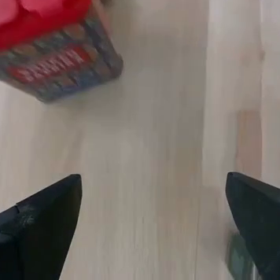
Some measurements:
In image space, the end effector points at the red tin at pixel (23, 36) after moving up.
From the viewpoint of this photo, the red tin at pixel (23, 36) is 9 centimetres away.
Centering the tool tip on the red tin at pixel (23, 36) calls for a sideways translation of 5 centimetres left.
